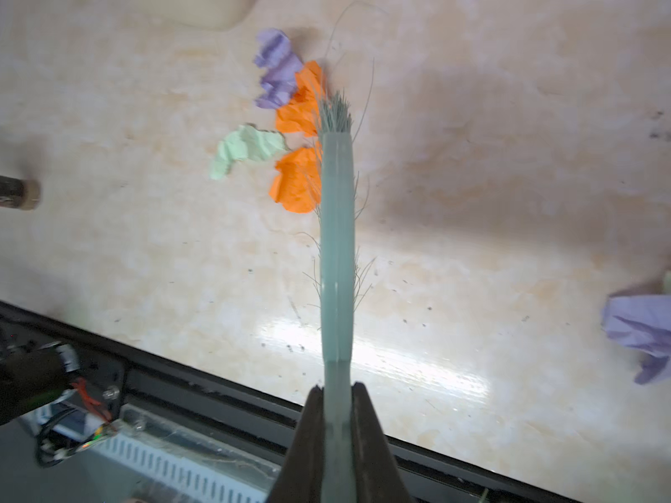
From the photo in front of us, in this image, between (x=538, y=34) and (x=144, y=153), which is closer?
(x=538, y=34)

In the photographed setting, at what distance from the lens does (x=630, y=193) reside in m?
0.230

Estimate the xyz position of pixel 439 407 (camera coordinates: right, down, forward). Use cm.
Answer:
(9.8, 13.7, 27.0)

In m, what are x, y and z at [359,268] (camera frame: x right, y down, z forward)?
(0.024, 0.015, 0.287)

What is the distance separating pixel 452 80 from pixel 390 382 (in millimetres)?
278

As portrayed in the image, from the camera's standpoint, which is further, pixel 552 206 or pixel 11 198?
pixel 11 198

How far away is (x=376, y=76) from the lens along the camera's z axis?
0.280 meters

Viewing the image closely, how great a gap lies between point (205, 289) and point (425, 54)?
1.089ft

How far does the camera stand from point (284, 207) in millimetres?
307

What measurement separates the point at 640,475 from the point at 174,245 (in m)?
0.485

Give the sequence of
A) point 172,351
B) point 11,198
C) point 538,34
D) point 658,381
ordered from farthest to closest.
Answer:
1. point 11,198
2. point 172,351
3. point 538,34
4. point 658,381

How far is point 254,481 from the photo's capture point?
1.026 feet

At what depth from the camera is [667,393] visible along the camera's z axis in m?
0.228

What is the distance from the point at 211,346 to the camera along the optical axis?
1.084ft

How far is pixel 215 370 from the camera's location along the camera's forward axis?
0.329m

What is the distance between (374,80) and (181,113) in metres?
0.233

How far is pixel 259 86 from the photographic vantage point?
0.313 meters
